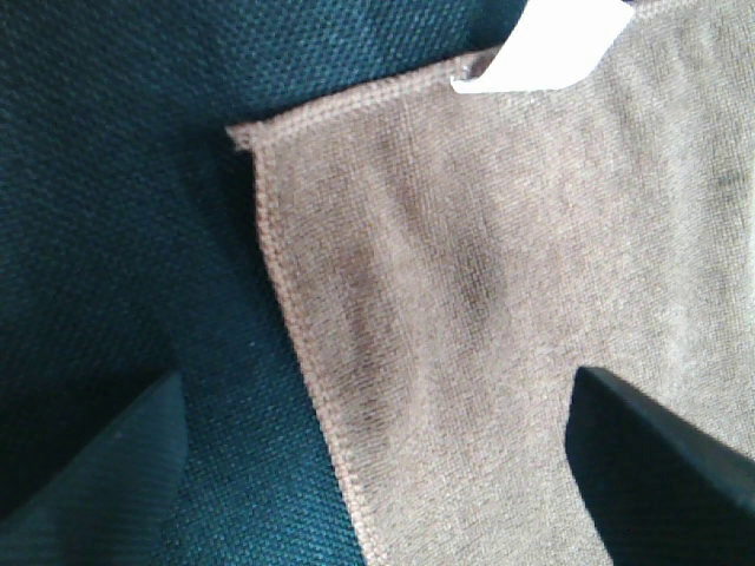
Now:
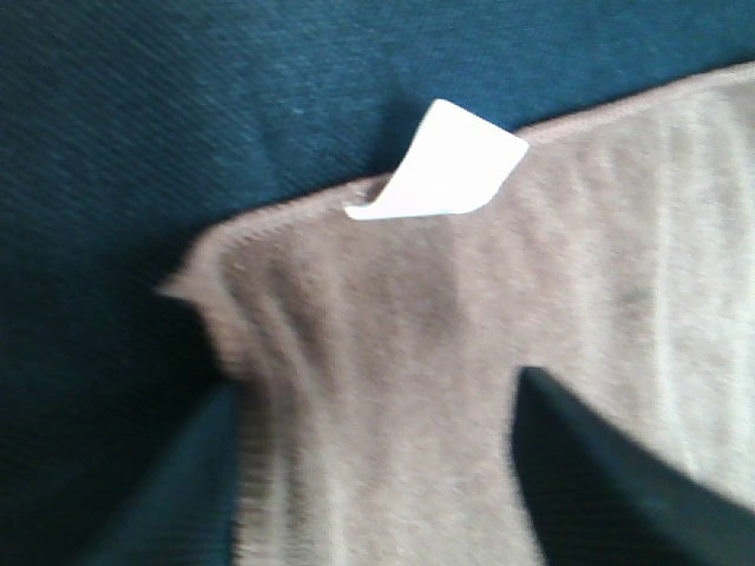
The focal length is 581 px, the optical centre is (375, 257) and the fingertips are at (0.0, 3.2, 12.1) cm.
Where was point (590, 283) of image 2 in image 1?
[684, 165]
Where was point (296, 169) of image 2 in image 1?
[402, 45]
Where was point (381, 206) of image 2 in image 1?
[485, 82]
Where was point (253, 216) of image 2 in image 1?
[363, 89]
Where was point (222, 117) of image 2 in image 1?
out of view
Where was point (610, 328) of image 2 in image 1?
[703, 211]
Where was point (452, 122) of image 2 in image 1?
out of view
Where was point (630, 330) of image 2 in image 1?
[724, 213]
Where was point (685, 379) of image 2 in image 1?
out of view
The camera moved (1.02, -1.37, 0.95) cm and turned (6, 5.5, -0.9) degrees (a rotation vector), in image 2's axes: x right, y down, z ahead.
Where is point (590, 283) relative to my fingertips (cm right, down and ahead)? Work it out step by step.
Match in image 1: (684, 165)
Lens distortion: small
Corrected for the turn = (684, 165) rotated by (-6, -5.5, 0.9) degrees = (614, 233)
Disparity in y = 233 - 283 = -50 px
Pixels from centre = 233 - 257 = -24 px
Depth = (focal length * move down - pixels from centre * move ahead) / disparity = (581 * (-1.37) - (-24) * 0.95) / (-50) = (-795.97 - (-22.8)) / (-50) = -773.17 / (-50) = 15.5 cm
Right of the camera = (x - centre x) * depth / focal length = (590 - 375) * 15.5 / 581 = 5.7 cm
Down from the camera = (y - centre y) * depth / focal length = (283 - 257) * 15.5 / 581 = 0.7 cm
Offset = (right, down, depth) - fingertips = (5.7, 0.7, 15.5) - (0.0, 3.2, 12.1) = (5.7, -2.5, 3.4) cm
Would the fingertips close on that exact spot? no
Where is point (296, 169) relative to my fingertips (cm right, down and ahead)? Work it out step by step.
Match in image 1: (402, 45)
Lens distortion: small
Corrected for the turn = (402, 45) rotated by (-6, -5.5, 0.9) degrees = (349, 112)
Disparity in y = 112 - 169 = -57 px
Pixels from centre = 112 - 257 = -145 px
Depth = (focal length * move down - pixels from centre * move ahead) / disparity = (581 * (-1.37) - (-145) * 0.95) / (-57) = (-795.97 - (-137.75)) / (-57) = -658.22 / (-57) = 11.5 cm
Right of the camera = (x - centre x) * depth / focal length = (296 - 375) * 11.5 / 581 = -1.6 cm
Down from the camera = (y - centre y) * depth / focal length = (169 - 257) * 11.5 / 581 = -1.7 cm
Offset = (right, down, depth) - fingertips = (-1.6, -1.7, 11.5) - (0.0, 3.2, 12.1) = (-1.6, -4.9, -0.6) cm
Would the fingertips close on that exact spot? no
